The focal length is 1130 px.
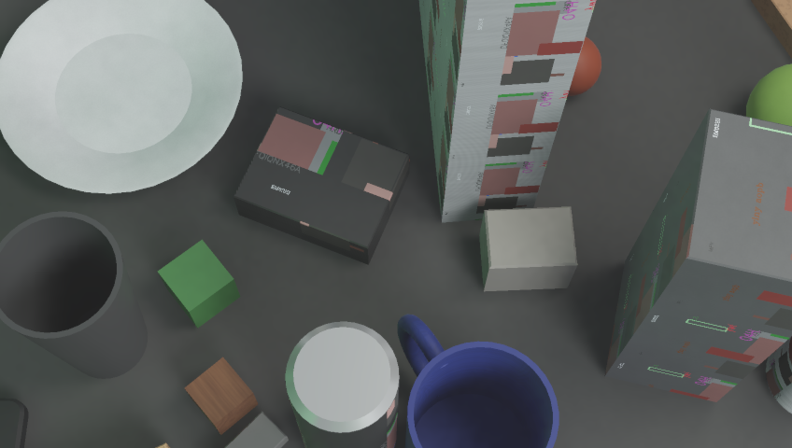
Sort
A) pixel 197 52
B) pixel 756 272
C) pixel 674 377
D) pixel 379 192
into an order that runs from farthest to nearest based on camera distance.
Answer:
pixel 197 52 → pixel 379 192 → pixel 674 377 → pixel 756 272

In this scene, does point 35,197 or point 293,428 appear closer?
point 293,428

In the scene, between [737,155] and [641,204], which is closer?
[737,155]

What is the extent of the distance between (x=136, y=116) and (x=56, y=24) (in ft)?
0.273

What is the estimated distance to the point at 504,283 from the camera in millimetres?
667

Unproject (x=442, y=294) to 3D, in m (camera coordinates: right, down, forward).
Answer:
(0.028, 0.042, 0.680)

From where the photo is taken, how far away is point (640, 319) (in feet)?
1.877

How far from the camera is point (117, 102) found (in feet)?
2.375

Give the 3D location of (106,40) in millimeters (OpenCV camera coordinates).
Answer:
(-189, -120, 741)

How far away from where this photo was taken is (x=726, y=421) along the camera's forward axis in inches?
25.66

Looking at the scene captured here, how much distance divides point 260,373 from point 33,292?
0.137 metres

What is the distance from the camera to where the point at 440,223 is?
0.698 m

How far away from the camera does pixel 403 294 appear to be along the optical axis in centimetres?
68.0

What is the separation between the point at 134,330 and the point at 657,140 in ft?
1.128

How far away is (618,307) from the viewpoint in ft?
2.192

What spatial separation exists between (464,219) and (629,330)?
0.137 meters

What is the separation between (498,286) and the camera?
67.2 cm

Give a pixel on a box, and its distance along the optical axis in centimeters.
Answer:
(711,264), 48.0 centimeters
